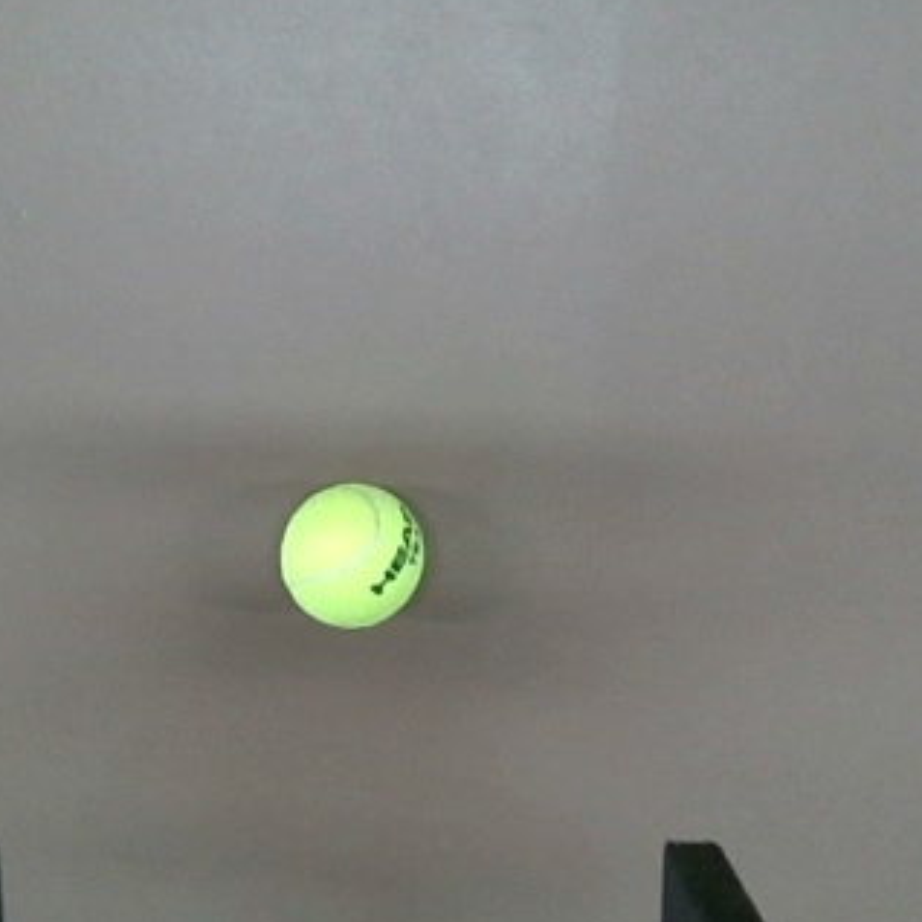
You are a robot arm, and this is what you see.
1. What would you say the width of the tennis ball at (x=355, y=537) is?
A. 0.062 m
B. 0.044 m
A
